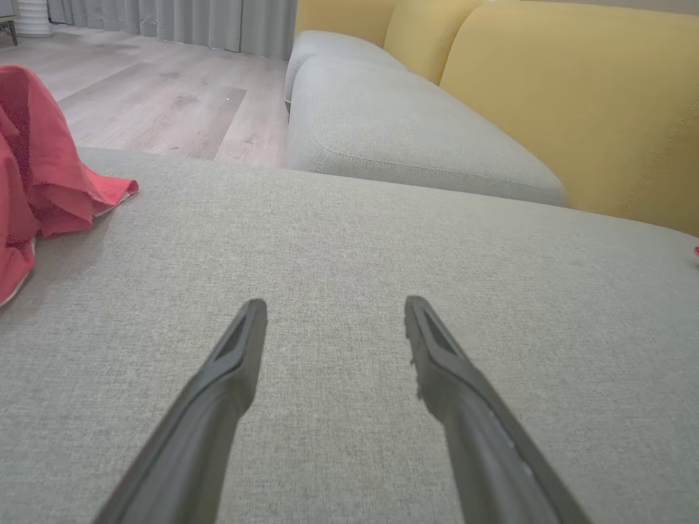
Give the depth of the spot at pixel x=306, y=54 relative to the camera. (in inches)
63.2 in, roughly.
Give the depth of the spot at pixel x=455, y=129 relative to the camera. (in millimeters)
About 808 mm from the camera.
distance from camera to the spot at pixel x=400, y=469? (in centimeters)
16.8 cm or so.
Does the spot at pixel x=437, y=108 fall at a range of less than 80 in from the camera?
Yes.
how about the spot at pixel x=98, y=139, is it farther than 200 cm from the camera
No.
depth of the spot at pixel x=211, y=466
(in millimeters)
64 mm.
